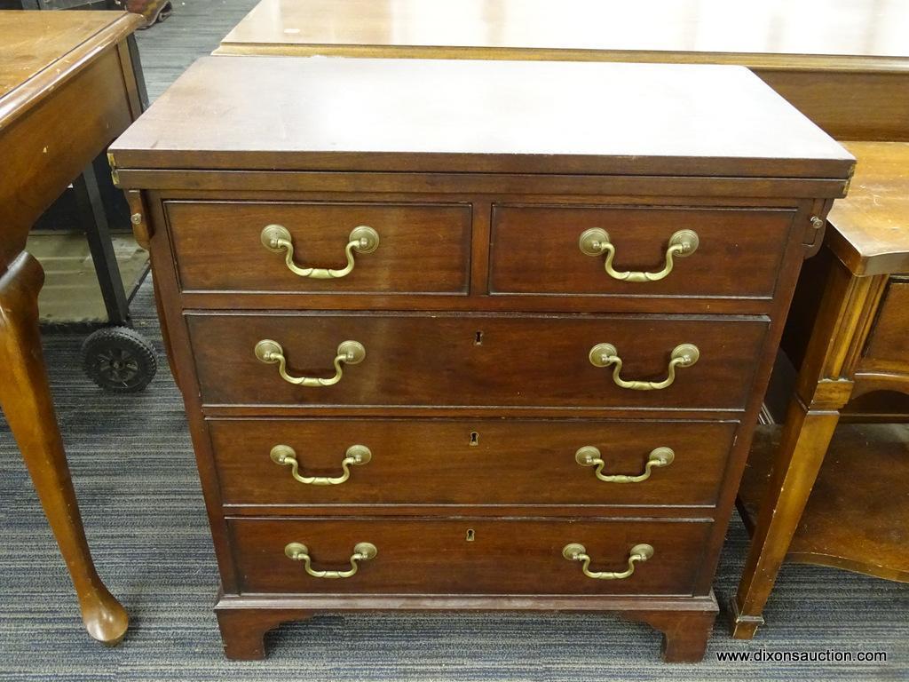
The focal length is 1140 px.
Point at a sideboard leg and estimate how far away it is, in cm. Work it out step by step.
Position in the image: (781, 510)
Endpoints: (737, 638), (816, 410)
Size in the image = √((816 − 737)² + (638 − 410)²) = 241 px
Actual size ≈ 30.8 cm
Depth = focal length × actual size / size in the image = 1140 × 30.8 / 241 = 145.7 cm
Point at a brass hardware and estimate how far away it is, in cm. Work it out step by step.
Position in the image: (287, 244)
Endpoints: (262, 244), (376, 249)
Size in the image = √((376 − 262)² + (249 − 244)²) = 114 px
Actual size ≈ 12.0 cm
Depth = focal length × actual size / size in the image = 1140 × 12.0 / 114 = 120.0 cm
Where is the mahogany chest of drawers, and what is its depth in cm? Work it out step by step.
Position in the image: (470, 325)
Endpoints: (171, 336), (782, 313)
Size in the image = √((782 − 171)² + (336 − 313)²) = 611 px
Actual size ≈ 68.3 cm
Depth = focal length × actual size / size in the image = 1140 × 68.3 / 611 = 127.4 cm
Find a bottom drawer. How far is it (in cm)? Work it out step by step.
Position in the image: (464, 555)
Endpoints: (235, 555), (701, 555)
Size in the image = 701 − 235 = 466 px
Actual size ≈ 59.9 cm
Depth = focal length × actual size / size in the image = 1140 × 59.9 / 466 = 146.5 cm
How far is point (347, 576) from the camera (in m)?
1.472
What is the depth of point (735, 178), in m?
1.162
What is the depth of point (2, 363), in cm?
130.6
